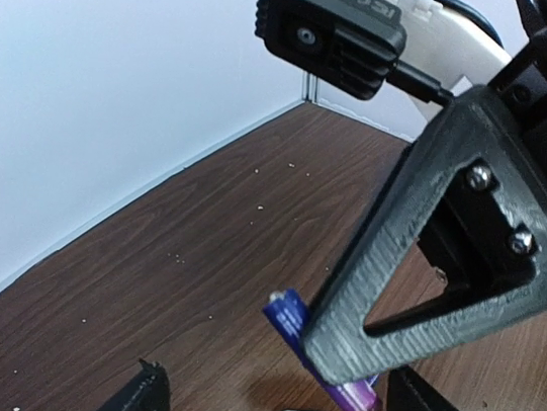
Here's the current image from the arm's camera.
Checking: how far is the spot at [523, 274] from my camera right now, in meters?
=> 0.073 m
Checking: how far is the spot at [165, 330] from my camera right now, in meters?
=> 0.341 m
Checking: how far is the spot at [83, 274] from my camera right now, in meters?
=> 0.392 m
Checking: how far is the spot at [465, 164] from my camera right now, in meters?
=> 0.075 m
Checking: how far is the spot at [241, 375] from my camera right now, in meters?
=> 0.306 m
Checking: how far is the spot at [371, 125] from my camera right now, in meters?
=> 0.662 m
